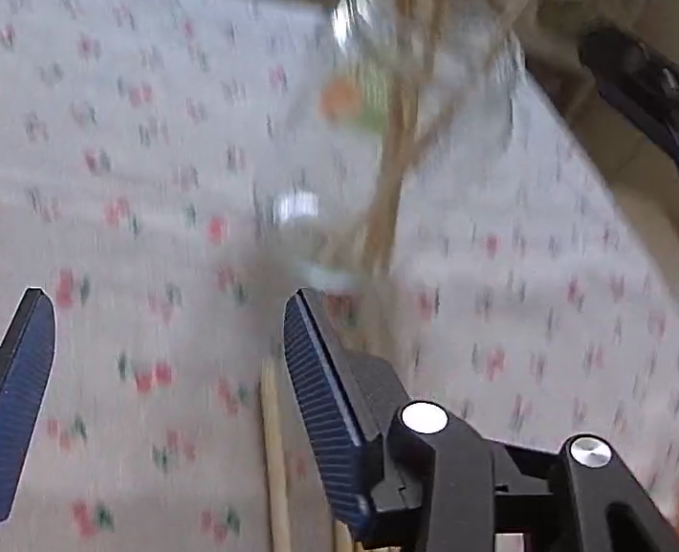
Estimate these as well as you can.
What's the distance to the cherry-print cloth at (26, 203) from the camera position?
20.8 cm
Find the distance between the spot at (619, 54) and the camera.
16.4 cm
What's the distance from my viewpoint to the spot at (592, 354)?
30.8 cm
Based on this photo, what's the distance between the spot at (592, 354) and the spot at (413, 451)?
26.2 cm
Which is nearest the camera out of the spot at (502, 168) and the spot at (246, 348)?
the spot at (246, 348)
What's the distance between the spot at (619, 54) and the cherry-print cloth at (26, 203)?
22.3 cm
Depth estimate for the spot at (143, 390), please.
19.2 cm
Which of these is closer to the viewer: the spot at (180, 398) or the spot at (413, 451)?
the spot at (413, 451)
